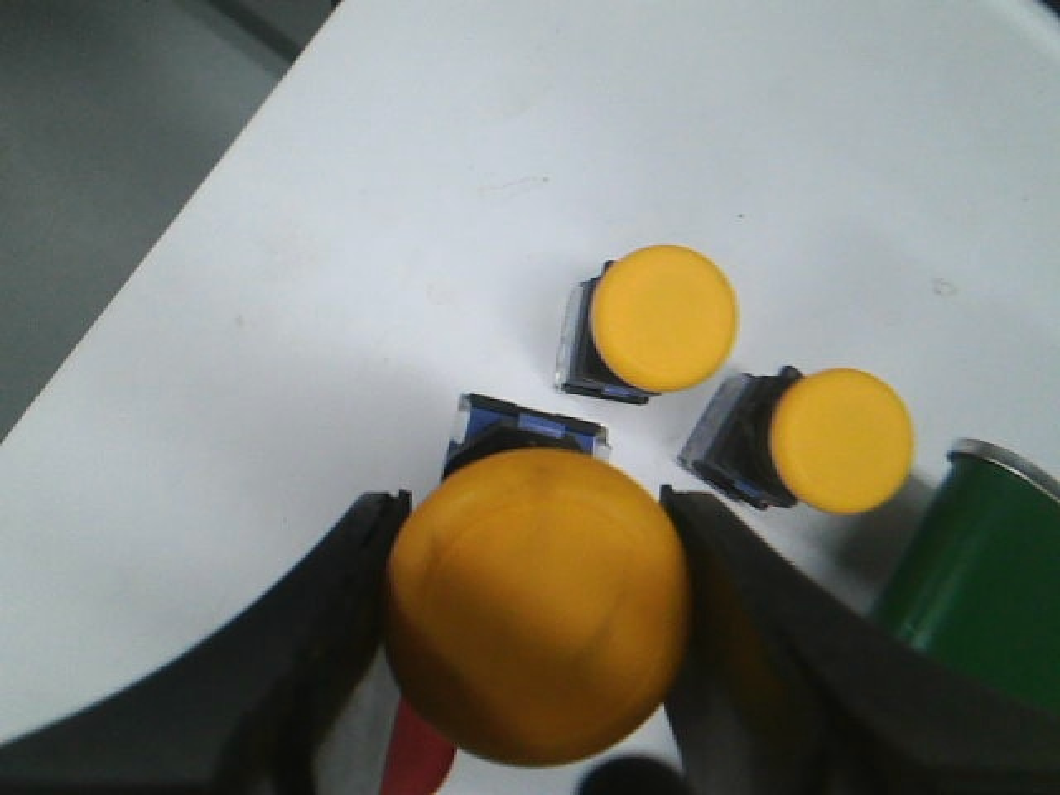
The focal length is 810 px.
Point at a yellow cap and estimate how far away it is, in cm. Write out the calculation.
Location: (664, 302)
Edges: (664, 245), (664, 390)
Span in the image = 390 - 245 = 145 px
Physical span ~ 3.6 cm
Distance from the camera = focal length * physical span / span in the image = 810 * 3.6 / 145 = 20.1 cm
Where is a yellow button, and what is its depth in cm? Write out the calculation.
Location: (539, 575)
Edges: (388, 607), (688, 607)
Span in the image = 688 - 388 = 300 px
Physical span ~ 3.7 cm
Distance from the camera = focal length * physical span / span in the image = 810 * 3.7 / 300 = 10.0 cm
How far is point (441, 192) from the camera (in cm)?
26.8
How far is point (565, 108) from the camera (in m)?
0.276
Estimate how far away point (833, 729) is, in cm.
6.9
